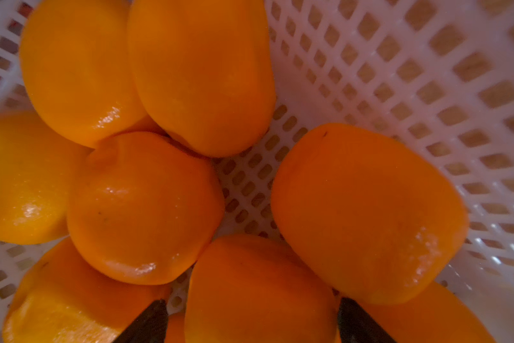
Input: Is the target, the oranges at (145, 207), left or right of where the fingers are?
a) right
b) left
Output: b) left
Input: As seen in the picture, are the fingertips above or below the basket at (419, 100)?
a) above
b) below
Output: b) below
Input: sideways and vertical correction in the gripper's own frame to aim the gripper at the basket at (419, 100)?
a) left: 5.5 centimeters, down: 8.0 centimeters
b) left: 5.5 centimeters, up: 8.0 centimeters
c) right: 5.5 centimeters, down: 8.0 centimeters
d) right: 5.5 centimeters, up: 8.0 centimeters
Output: d) right: 5.5 centimeters, up: 8.0 centimeters
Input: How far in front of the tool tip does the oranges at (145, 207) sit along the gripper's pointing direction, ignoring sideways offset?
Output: 2.2 centimeters.
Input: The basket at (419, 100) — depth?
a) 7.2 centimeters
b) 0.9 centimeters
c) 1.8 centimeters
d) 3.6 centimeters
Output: a) 7.2 centimeters
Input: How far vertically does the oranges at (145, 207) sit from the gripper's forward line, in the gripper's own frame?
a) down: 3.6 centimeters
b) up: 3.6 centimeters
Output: b) up: 3.6 centimeters
